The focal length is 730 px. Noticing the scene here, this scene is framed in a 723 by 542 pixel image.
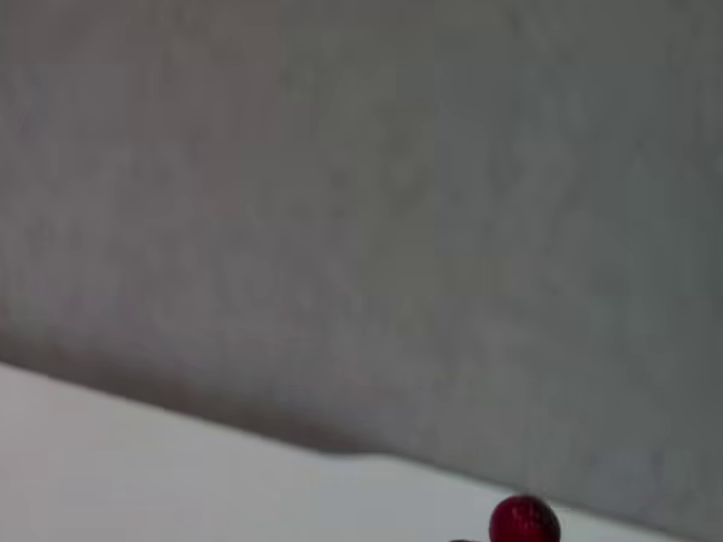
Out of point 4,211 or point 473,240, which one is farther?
point 4,211

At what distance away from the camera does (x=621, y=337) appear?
0.48 m

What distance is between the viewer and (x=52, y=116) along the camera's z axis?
0.55m

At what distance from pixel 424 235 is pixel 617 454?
7.93 inches

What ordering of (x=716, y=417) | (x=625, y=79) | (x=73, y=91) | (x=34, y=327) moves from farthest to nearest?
(x=34, y=327)
(x=73, y=91)
(x=716, y=417)
(x=625, y=79)

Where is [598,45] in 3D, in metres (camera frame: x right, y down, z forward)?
(0.139, -0.133, 0.434)

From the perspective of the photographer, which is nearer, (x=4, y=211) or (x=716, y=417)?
(x=716, y=417)

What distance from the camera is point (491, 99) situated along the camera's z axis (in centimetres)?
46.0

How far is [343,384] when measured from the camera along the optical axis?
0.55 metres

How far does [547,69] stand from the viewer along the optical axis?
0.45 metres

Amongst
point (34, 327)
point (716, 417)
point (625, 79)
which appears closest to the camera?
point (625, 79)

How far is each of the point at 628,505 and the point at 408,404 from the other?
16.8 cm

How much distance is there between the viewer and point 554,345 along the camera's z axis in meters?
0.49

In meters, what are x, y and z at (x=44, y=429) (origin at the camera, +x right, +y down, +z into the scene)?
(-0.214, 0.107, 0.497)

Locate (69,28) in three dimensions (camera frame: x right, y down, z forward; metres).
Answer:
(-0.207, -0.172, 0.525)

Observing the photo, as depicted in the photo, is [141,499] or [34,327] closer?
[141,499]

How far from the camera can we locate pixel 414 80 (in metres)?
0.47

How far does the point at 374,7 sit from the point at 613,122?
6.48 inches

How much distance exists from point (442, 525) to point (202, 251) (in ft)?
0.85

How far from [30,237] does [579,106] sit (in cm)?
42.3

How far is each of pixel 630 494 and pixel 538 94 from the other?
28.3 cm

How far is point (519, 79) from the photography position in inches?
17.77

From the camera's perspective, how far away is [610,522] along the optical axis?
510mm
